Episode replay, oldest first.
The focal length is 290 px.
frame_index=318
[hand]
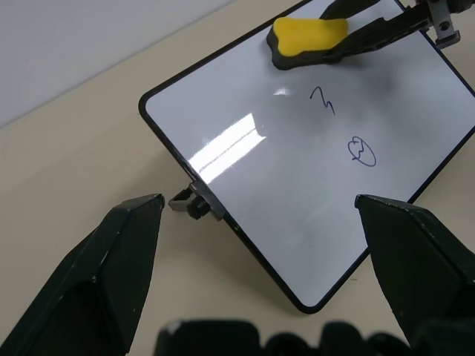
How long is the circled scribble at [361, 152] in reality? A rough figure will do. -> ~30 millimetres
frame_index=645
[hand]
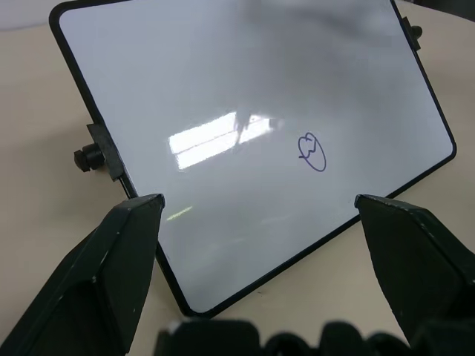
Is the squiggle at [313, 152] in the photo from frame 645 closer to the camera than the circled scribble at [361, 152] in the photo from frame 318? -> yes
